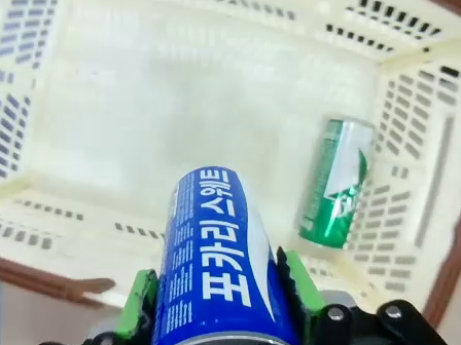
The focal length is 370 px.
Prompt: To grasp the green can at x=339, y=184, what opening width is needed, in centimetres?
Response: ~4.9 cm.

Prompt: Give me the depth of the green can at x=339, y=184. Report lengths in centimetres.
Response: ~35.2 cm.

